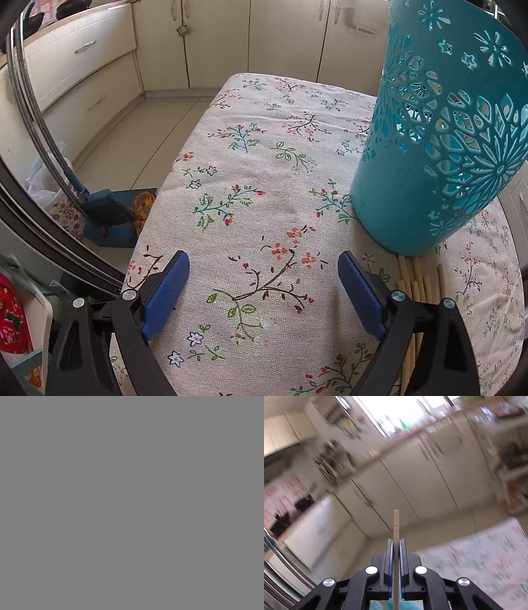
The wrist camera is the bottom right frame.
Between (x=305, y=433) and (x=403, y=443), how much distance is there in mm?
1517

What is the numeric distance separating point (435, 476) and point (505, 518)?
622 millimetres

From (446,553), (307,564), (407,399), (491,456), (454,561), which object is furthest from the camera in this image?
(407,399)

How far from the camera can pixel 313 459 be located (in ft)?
5.768

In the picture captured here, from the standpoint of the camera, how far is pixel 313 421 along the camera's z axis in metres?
1.525

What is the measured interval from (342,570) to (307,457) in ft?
5.896

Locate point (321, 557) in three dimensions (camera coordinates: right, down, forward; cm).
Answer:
(-67.8, 48.4, 102.9)

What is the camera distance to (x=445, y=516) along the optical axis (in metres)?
1.162

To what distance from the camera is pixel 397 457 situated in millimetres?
1013

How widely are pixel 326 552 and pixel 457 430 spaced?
143.6 cm

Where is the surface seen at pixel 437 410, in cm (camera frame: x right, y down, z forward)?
(43.2, -98.3, 114.5)

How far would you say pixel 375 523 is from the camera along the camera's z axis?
4.814ft

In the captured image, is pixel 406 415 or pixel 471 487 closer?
pixel 471 487

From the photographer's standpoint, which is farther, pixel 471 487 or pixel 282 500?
pixel 282 500

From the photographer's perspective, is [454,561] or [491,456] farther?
[491,456]

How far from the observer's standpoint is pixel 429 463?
96.2 cm

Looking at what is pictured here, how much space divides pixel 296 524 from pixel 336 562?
1.748 feet

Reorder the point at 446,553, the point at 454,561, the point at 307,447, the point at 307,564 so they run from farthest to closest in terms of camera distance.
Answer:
the point at 307,447
the point at 307,564
the point at 446,553
the point at 454,561

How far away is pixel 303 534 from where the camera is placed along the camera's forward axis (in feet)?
3.135

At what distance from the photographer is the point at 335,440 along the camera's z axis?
1.613m

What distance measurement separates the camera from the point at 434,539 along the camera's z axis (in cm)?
104.4

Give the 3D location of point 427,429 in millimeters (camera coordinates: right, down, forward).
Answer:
(215, -506, 819)

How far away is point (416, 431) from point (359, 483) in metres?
0.698
